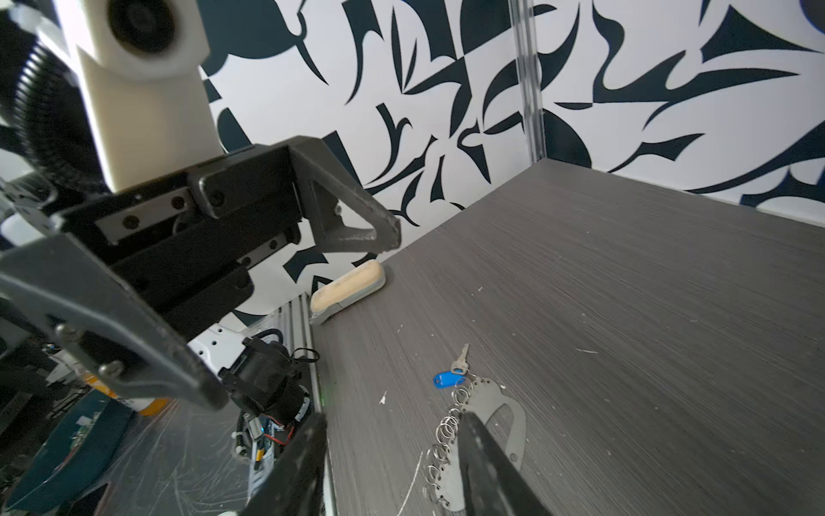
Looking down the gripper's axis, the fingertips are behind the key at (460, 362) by 26.3 centimetres.
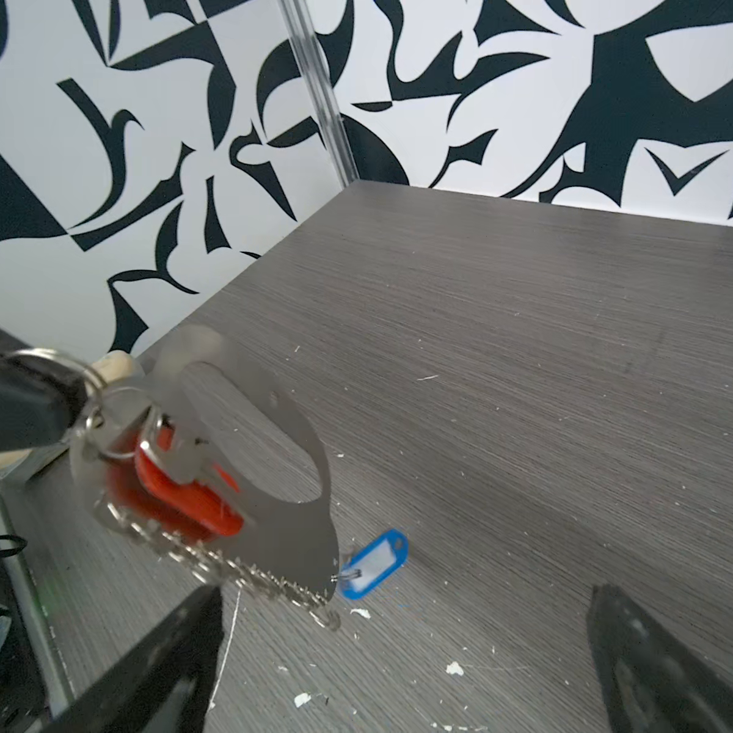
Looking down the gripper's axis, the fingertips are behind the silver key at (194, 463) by 3.8 centimetres.
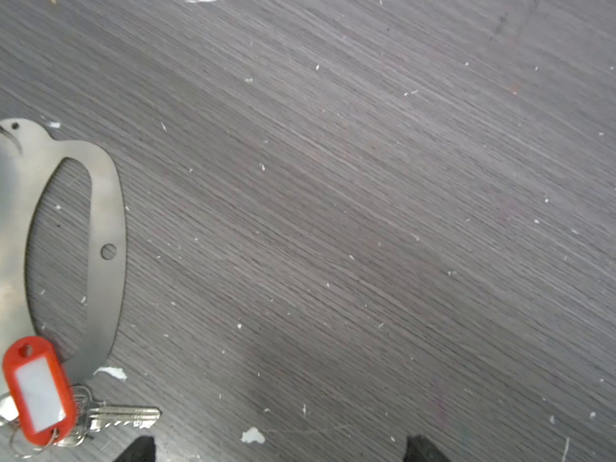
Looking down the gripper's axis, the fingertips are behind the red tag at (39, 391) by 5.0 centimetres.
